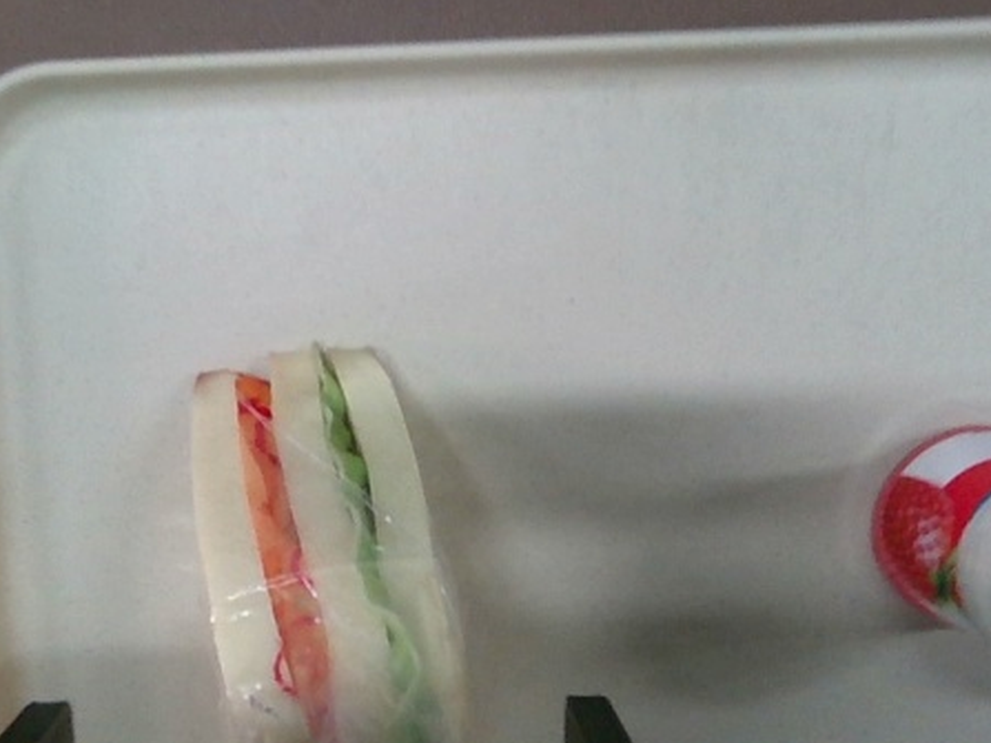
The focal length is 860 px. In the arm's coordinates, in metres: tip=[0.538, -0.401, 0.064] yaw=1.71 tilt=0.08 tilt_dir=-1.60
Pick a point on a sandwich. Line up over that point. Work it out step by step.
Sandwich: pixel (324, 630)
Going straight down, the gripper lands at: (313, 674)
Offset right in the image ≈ 0.002 m
Offset up in the image ≈ 0.007 m
Image right, in the arm's axes = (cos(yaw), sin(yaw)) = (cos(1.71), sin(1.71)) = (-0.139, 0.990)
Image up, in the arm's axes = (-sin(yaw), cos(yaw)) = (-0.990, -0.139)
Move = offset right × image right + offset up × image up = 0.002 × (-0.139, 0.990) + 0.007 × (-0.990, -0.139) = (-0.007, 0.001) m
Goal = tip + move = (0.538, -0.401) + (-0.007, 0.001) = (0.531, -0.400) m
Length of the move = √((-0.007)² + 0.001²) = 0.007 m
Lined up already (within 0.02 m)? 0.007 < 0.02, so yes
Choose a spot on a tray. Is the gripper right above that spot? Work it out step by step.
Tray: pixel (659, 253)
Going straight down, the gripper lands at: (313, 674)
Offset right in the image ≈ 0.078 m
Offset up in the image ≈ 0.079 m
Image right, in the arm's axes = (cos(yaw), sin(yaw)) = (cos(1.71), sin(1.71)) = (-0.139, 0.990)
Image up, in the arm's axes = (-sin(yaw), cos(yaw)) = (-0.990, -0.139)
Move = offset right × image right + offset up × image up = 0.078 × (-0.139, 0.990) + 0.079 × (-0.990, -0.139) = (-0.089, 0.066) m
Goal = tip + move = (0.538, -0.401) + (-0.089, 0.066) = (0.449, -0.335) m
Length of the move = √((-0.089)² + 0.066²) = 0.111 m
Lined up (within 0.02 m)? 0.111 ≥ 0.02, so no
